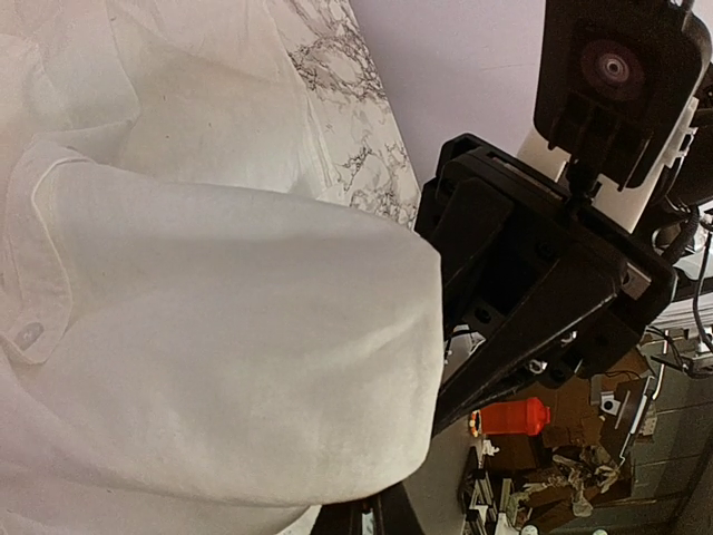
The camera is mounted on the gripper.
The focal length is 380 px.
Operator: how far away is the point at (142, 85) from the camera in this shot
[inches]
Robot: 8
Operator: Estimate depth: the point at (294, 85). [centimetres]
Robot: 35
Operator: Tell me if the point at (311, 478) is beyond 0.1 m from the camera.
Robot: no
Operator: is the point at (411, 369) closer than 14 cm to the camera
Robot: yes
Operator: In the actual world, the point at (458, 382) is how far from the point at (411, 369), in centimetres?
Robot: 2
